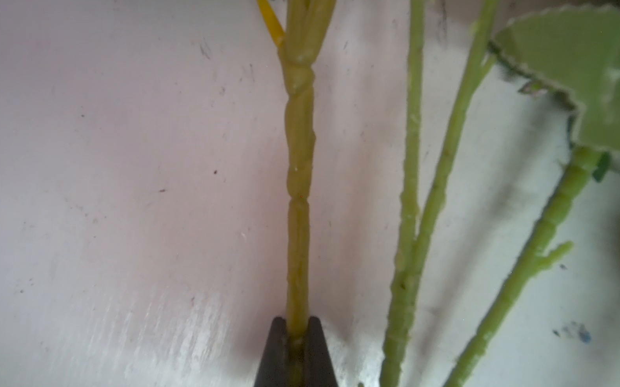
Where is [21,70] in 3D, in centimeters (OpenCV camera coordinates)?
(-10.6, -4.2, 8.7)

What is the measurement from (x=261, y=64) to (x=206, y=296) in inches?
3.26

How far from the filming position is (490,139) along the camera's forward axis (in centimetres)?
9.8

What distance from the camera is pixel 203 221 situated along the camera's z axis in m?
0.095

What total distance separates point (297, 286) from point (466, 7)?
0.111 metres

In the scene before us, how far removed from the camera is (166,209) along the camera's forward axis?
0.307ft

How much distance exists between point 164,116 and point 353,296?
9.3 cm

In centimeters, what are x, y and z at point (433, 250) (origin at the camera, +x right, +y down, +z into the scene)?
(4.4, 1.9, 10.0)

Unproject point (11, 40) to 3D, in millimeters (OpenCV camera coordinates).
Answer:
(-109, -52, 87)

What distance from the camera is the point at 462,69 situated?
0.315 feet

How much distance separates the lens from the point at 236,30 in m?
0.091

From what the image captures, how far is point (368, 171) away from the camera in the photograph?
0.097 m

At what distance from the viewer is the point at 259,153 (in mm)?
95

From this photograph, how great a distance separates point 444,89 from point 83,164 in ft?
0.438

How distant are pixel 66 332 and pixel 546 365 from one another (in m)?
0.179

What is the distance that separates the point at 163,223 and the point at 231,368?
0.058m

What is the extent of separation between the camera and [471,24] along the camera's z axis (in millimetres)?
95

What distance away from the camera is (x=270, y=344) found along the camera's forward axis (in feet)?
0.265

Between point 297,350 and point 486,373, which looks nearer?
point 297,350
